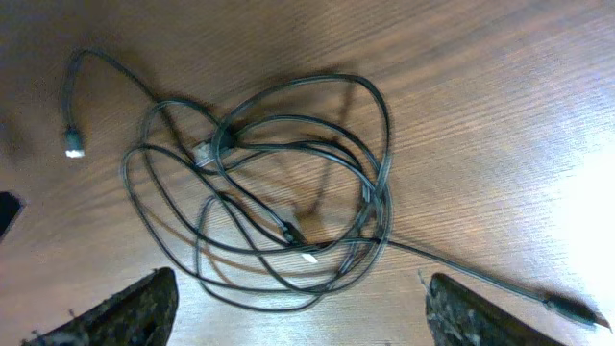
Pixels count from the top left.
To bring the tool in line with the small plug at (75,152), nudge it left.
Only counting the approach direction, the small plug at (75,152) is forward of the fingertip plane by 6.4 inches.
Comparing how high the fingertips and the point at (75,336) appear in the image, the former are higher.
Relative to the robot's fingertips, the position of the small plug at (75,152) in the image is higher.
